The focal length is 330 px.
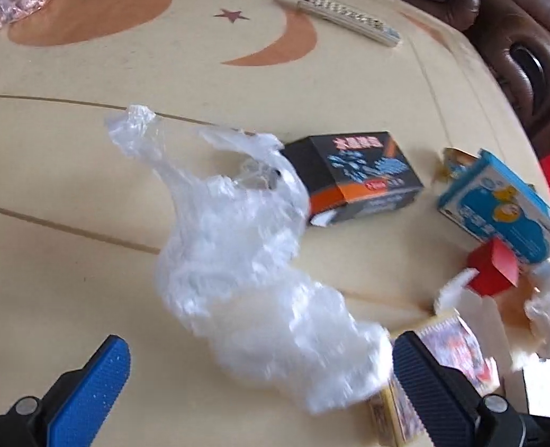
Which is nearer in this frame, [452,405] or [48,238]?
[452,405]

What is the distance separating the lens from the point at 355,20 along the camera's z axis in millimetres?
347

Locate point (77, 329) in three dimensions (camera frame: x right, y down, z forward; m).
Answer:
(-0.097, 0.051, 0.133)

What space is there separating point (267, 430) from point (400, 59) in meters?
0.415

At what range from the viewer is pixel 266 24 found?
0.314 meters

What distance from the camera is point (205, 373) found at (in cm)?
14.0

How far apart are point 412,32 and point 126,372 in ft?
1.890

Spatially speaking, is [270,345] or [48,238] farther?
[48,238]

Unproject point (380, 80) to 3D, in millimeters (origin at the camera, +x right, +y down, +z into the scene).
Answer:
(111, -152, 309)

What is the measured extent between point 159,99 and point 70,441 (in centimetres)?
22.0

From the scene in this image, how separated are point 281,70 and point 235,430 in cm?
27.4

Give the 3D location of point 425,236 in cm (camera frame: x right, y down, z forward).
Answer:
(10.8, 0.8, 21.7)

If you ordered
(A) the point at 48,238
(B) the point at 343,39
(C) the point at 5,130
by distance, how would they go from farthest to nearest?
(B) the point at 343,39
(C) the point at 5,130
(A) the point at 48,238

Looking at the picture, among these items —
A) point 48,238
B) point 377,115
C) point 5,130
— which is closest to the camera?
point 48,238

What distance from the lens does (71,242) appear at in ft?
0.500

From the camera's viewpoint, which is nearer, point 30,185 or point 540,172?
point 30,185

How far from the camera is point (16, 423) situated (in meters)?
0.049

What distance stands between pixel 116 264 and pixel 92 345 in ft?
0.144

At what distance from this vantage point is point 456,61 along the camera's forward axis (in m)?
0.432

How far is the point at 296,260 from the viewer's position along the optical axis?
0.181 m

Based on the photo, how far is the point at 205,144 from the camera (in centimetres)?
20.6

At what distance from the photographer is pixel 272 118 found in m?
0.234

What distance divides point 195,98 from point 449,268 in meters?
0.222
